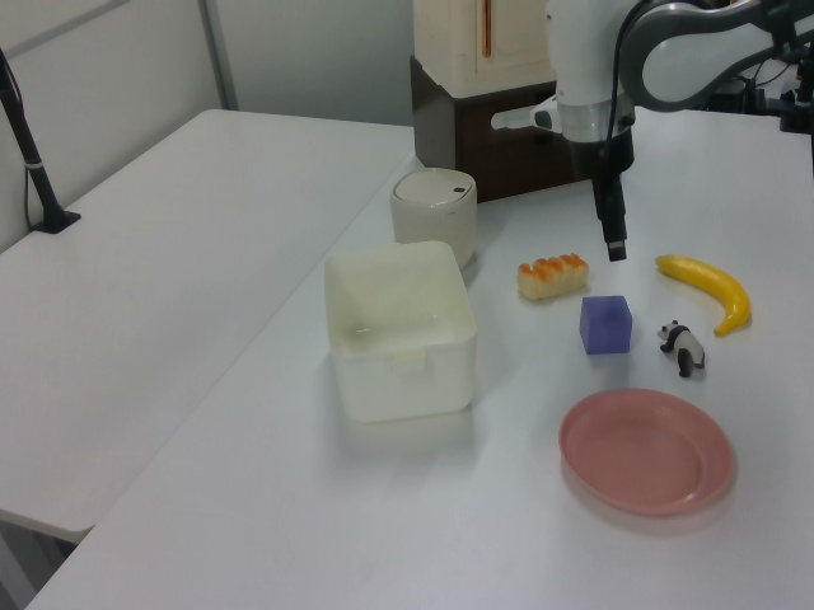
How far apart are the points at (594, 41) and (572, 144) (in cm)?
14.0
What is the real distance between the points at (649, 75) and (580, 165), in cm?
19.4
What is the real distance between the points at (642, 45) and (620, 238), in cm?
25.7
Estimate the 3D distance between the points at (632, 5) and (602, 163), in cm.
18.1
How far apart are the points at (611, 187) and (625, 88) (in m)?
0.120
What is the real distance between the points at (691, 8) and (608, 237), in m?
0.281
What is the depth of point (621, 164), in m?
0.939
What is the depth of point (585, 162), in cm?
94.3
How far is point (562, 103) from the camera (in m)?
0.909
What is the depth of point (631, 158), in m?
0.949
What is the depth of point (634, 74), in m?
0.783
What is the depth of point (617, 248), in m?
0.982
